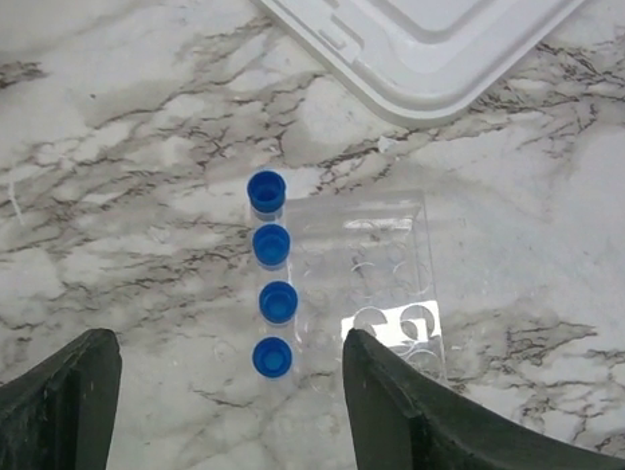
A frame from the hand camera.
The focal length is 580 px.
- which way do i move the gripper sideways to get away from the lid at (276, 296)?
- left
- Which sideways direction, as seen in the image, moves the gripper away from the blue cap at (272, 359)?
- left
